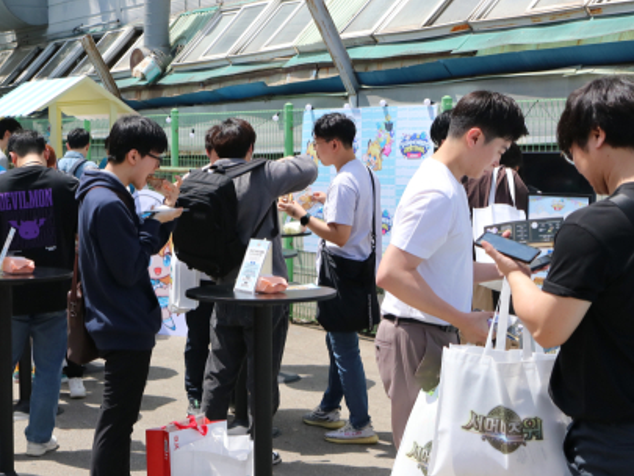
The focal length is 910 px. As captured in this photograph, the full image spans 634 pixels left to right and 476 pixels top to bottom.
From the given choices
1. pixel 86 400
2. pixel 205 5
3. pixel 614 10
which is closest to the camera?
pixel 86 400

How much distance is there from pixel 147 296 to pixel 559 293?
231cm

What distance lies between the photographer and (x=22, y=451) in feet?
17.9

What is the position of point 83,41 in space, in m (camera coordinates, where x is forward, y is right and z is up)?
(13.94, -3.59, 3.02)

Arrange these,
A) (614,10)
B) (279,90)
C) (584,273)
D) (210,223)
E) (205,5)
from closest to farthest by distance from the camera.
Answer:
(584,273), (210,223), (614,10), (279,90), (205,5)

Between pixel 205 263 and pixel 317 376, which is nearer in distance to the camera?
pixel 205 263

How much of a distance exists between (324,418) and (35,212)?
230 centimetres

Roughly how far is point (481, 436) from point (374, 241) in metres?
3.38

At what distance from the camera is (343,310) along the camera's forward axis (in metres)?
5.58

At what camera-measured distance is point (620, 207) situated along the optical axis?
7.27 ft

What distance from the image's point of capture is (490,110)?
3130 millimetres

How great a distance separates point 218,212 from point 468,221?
1.77 meters

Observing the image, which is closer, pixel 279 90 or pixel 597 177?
pixel 597 177

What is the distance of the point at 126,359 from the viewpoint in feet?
13.0

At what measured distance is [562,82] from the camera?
9.39 metres

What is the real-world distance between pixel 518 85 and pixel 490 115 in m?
6.95

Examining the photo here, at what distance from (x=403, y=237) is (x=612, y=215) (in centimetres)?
98

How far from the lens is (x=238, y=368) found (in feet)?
16.0

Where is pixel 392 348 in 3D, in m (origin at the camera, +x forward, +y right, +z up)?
(3.47, 0.29, -0.42)

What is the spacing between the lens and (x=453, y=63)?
1043 cm

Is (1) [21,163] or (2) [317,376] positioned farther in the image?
(2) [317,376]

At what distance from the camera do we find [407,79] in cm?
1085

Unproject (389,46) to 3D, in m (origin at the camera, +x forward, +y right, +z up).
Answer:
(11.95, 0.93, 2.49)
